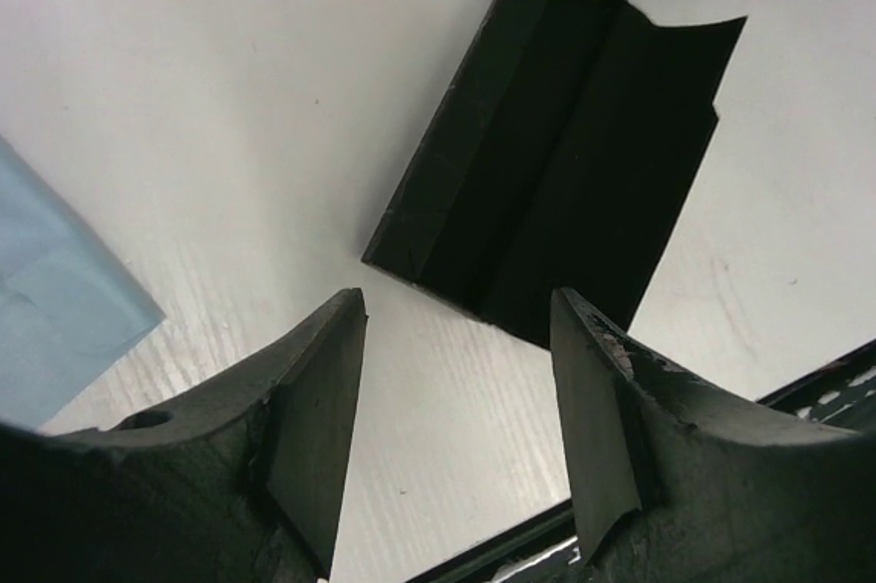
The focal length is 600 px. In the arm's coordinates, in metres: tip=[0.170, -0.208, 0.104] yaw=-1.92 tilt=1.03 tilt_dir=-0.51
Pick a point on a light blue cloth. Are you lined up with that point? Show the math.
Light blue cloth: at (54, 309)
Spot straight below the gripper: (394, 302)
Gap right in the picture ≈ -0.120 m
Gap up in the picture ≈ -0.002 m
Picture right, in the arm's axes = (cos(yaw), sin(yaw)) = (cos(-1.92), sin(-1.92)) = (-0.342, -0.940)
Picture up, in the arm's axes = (-sin(yaw), cos(yaw)) = (0.940, -0.342)
Move = gap right × picture right + gap up × picture up = -0.120 × (-0.342, -0.940) + (-0.002) × (0.940, -0.342) = (0.039, 0.113) m
New position = tip + move = (0.170, -0.208) + (0.039, 0.113) = (0.209, -0.095) m
Length of the move = √(0.039² + 0.113²) = 0.120 m
Lined up (within 0.02 m)? 0.120 ≥ 0.02, so no
